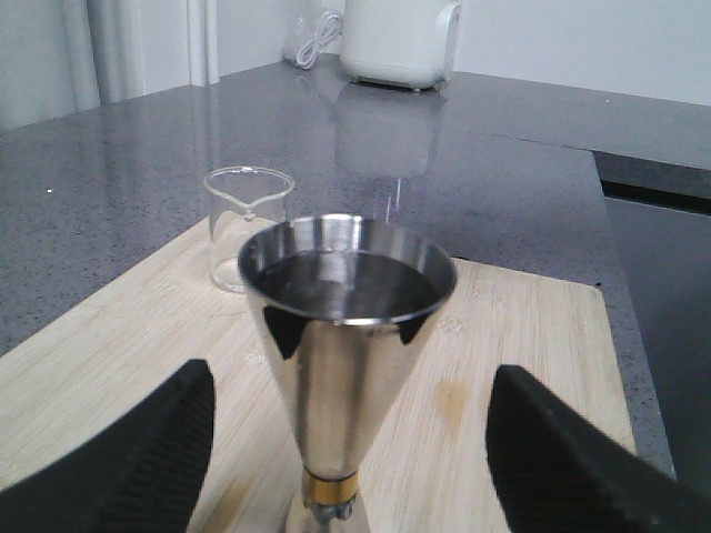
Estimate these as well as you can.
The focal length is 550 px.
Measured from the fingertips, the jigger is 3 centimetres away.
